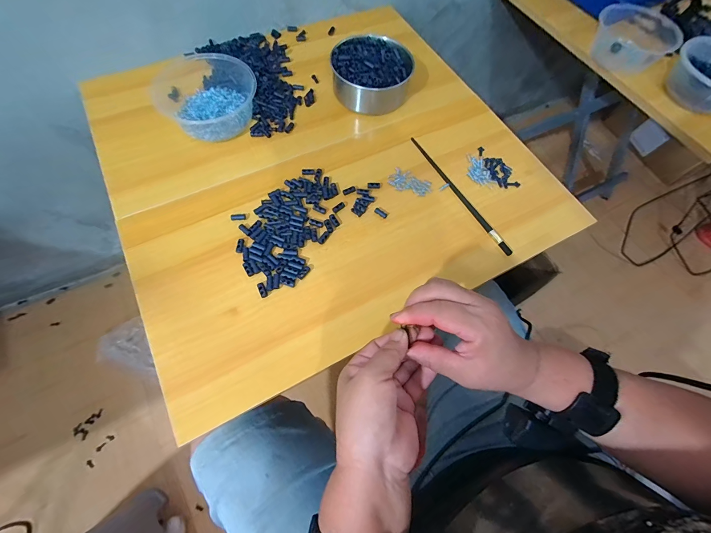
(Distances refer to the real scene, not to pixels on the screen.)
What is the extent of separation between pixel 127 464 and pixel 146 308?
60.2 cm

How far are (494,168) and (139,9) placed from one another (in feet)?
1.97

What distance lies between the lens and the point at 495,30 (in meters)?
0.77

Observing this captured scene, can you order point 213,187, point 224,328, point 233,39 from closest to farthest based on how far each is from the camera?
point 224,328
point 213,187
point 233,39

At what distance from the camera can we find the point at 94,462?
697 millimetres

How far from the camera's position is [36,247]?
71.2 cm

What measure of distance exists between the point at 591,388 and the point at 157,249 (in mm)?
469

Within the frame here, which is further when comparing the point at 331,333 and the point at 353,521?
the point at 331,333

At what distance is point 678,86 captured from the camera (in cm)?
50.6

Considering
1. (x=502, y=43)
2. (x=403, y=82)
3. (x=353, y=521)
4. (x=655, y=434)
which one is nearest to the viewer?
(x=353, y=521)

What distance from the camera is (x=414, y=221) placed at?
0.42 meters

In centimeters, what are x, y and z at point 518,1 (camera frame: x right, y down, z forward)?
(32.2, -52.6, 62.3)

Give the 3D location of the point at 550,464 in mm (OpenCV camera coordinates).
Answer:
(166, 169, 269)

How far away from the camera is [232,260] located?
15.22 inches

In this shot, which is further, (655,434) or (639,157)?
(639,157)

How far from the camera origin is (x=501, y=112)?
3.480 feet

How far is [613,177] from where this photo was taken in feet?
3.21

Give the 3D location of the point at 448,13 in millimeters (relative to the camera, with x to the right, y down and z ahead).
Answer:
(199, -544, 675)

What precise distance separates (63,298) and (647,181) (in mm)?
1704

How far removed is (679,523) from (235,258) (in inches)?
17.16

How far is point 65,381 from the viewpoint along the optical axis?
769mm

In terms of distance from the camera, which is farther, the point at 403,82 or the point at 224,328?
the point at 403,82

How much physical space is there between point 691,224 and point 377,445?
3.966 ft
